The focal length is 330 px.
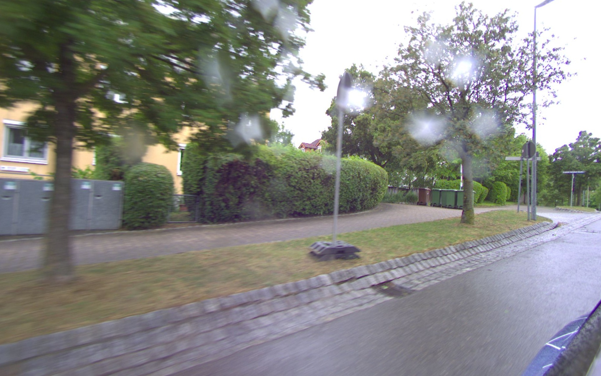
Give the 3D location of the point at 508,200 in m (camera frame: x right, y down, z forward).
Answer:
(20.32, 1.22, 32.24)

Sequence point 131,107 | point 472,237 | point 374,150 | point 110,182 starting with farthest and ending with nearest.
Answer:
1. point 374,150
2. point 110,182
3. point 472,237
4. point 131,107

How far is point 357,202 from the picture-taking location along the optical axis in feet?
45.1

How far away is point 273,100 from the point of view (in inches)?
155

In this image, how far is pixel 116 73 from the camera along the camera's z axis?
2924 mm

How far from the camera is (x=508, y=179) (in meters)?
32.3

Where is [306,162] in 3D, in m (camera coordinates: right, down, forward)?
(0.20, -0.86, 11.39)

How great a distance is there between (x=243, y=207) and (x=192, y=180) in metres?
1.69

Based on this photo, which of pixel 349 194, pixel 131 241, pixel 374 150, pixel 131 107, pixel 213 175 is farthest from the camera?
pixel 374 150

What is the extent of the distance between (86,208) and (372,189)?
35.6 feet

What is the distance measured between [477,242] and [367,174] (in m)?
6.76

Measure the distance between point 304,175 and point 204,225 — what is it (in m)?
3.92

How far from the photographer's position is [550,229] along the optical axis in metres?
10.8

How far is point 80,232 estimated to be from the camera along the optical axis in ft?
25.2

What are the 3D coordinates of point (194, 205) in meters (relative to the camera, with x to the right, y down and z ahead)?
(-3.21, 0.50, 9.76)

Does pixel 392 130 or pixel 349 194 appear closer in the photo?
pixel 392 130

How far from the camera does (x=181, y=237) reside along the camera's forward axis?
299 inches

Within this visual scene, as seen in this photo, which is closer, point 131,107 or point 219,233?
point 131,107

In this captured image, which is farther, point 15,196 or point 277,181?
point 277,181

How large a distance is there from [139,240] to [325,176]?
686 cm

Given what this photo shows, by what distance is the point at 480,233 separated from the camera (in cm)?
805

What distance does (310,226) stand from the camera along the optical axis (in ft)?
31.6

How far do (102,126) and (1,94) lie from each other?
1937mm
